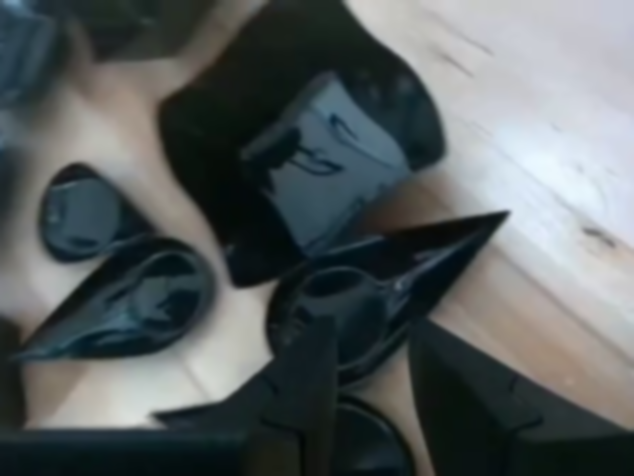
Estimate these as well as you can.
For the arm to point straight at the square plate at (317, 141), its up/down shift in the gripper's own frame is 3.3 cm up.
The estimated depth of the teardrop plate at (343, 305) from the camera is 16.7 cm.
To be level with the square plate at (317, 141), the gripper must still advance 9.3 cm.
